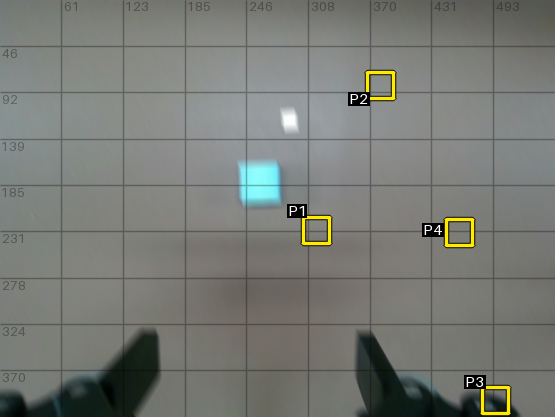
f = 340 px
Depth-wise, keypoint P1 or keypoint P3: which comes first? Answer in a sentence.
Keypoint P3 is closer to the camera.
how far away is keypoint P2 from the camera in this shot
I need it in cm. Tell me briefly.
Close to 55.6 cm.
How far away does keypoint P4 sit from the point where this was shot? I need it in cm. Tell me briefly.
Close to 58.9 cm.
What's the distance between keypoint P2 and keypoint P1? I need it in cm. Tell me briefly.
About 26.5 cm, straight-line.
